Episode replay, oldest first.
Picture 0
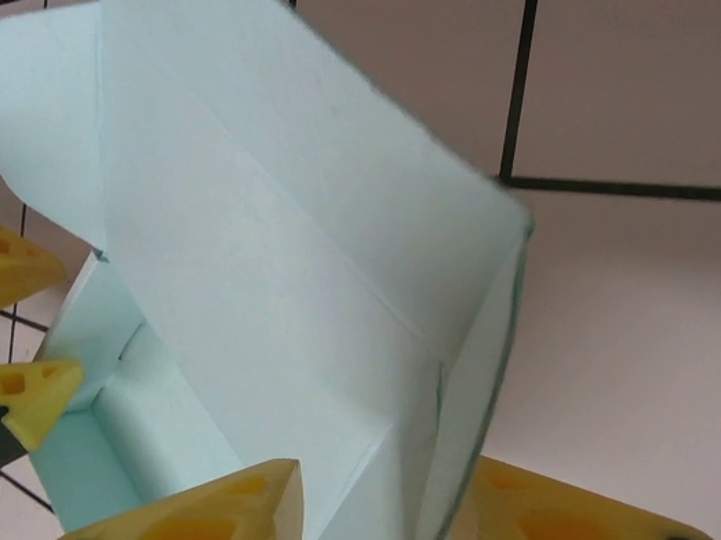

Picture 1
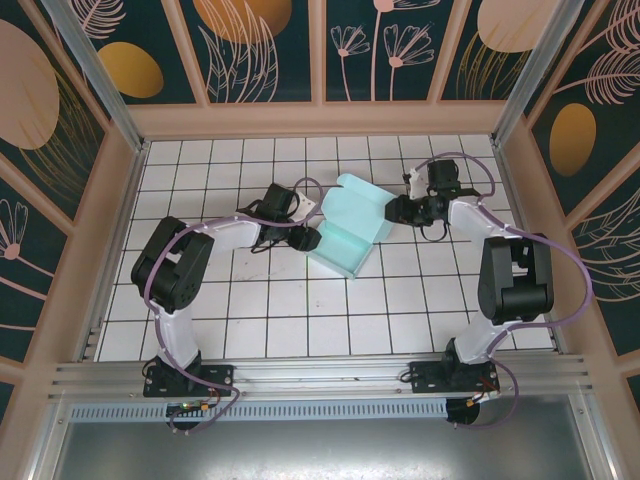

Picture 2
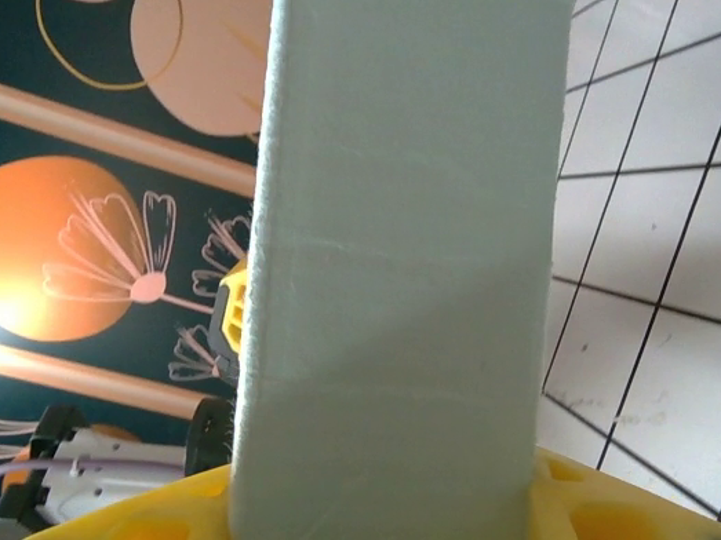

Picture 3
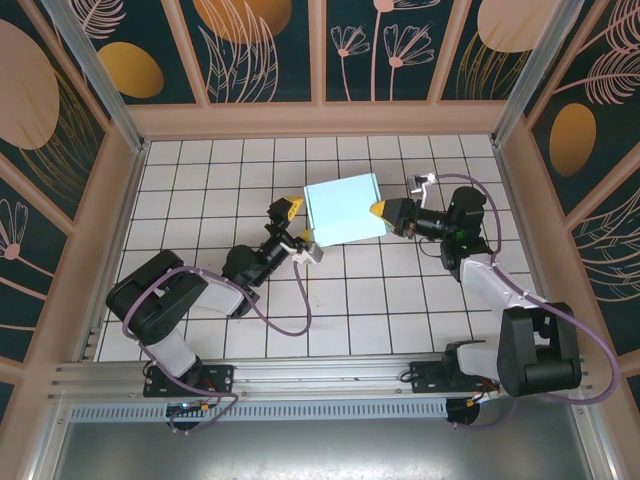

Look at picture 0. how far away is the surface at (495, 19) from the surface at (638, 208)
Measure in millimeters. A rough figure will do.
77
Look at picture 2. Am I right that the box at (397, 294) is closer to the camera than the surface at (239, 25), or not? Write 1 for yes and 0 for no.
1
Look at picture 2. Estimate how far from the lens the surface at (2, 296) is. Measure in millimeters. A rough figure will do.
759
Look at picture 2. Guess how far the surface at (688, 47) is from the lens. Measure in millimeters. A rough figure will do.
424
